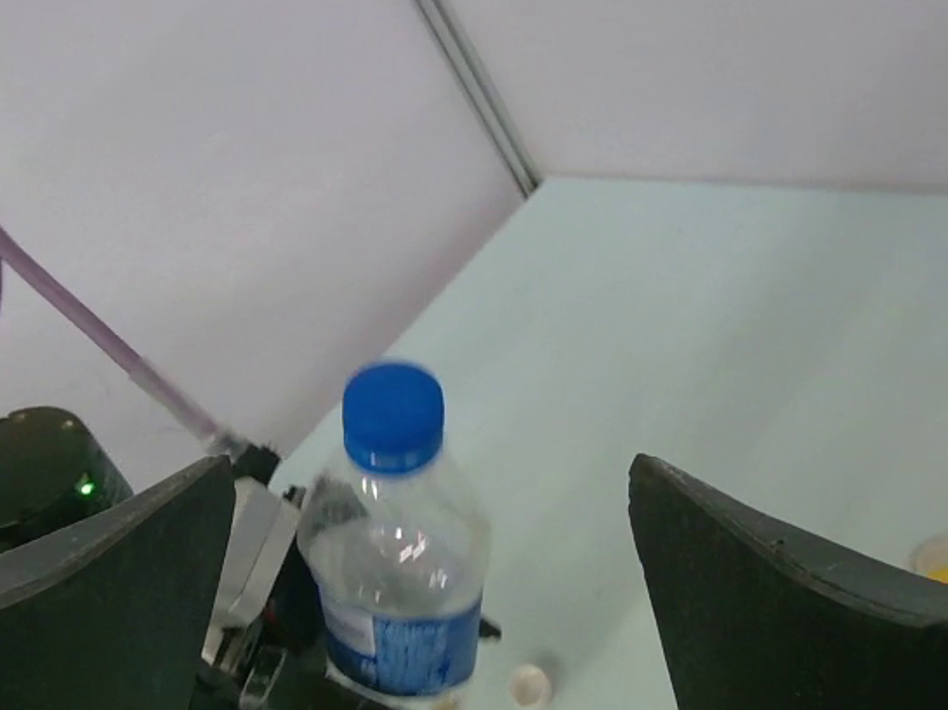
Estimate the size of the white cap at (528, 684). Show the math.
True size ≈ 3.3 cm
Opposite edges: (520, 666), (540, 708)
Size in pixels = √((540 - 520)² + (708 - 666)²) = 47 px
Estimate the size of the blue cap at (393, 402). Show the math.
True size ≈ 3.5 cm
Opposite edges: (393, 361), (393, 474)
Size in pixels = 474 - 361 = 113 px
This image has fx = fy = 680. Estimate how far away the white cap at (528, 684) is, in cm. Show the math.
Depth = focal length × true size / size in pixels = 680 × 3.3 / 47 = 47.7 cm
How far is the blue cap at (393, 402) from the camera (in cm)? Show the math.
Depth = focal length × true size / size in pixels = 680 × 3.5 / 113 = 21.1 cm
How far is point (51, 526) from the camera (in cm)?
24.8
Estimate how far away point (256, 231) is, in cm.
83.0
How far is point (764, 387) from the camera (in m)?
0.557
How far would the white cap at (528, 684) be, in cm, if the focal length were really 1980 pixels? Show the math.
Depth = focal length × true size / size in pixels = 1980 × 3.3 / 47 = 139.0 cm
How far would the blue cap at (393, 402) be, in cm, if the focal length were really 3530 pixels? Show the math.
Depth = focal length × true size / size in pixels = 3530 × 3.5 / 113 = 109.3 cm
